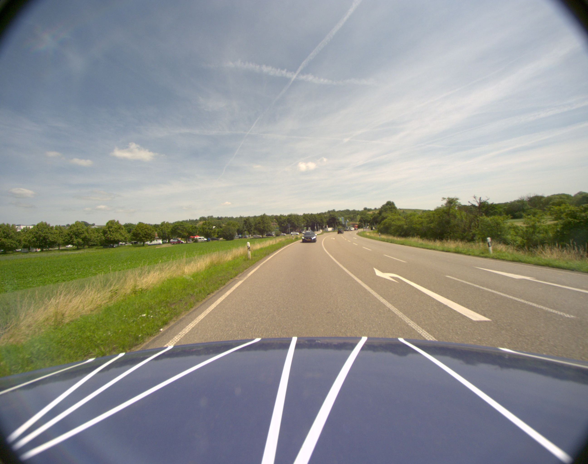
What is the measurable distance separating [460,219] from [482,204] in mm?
3802

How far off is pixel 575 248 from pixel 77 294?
25808 millimetres

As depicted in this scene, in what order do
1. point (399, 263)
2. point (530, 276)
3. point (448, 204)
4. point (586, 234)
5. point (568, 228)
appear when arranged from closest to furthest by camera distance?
point (530, 276), point (399, 263), point (586, 234), point (568, 228), point (448, 204)

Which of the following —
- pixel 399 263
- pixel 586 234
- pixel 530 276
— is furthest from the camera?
pixel 586 234

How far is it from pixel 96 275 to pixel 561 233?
3243cm

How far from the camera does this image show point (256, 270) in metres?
8.94

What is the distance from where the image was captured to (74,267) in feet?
78.9

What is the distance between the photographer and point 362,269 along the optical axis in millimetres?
8524

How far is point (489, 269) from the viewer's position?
26.4ft

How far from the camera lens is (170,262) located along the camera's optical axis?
71.1 feet

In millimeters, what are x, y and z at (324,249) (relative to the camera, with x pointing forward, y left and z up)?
(17899, -2517, -1322)

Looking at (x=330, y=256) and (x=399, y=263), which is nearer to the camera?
(x=399, y=263)

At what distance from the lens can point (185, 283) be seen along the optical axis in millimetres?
5901

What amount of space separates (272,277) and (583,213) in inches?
695

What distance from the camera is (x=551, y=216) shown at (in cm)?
1348

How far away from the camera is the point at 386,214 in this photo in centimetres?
6608

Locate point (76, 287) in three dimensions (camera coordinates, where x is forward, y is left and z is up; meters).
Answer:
(10.92, 11.57, -2.82)

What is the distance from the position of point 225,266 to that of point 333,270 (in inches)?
214

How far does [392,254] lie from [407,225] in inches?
1203

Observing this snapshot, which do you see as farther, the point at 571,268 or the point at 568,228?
the point at 568,228

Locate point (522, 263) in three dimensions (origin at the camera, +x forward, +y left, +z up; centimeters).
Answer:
(848, -935, -119)

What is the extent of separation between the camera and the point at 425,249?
1583 centimetres

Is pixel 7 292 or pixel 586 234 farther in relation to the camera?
pixel 7 292
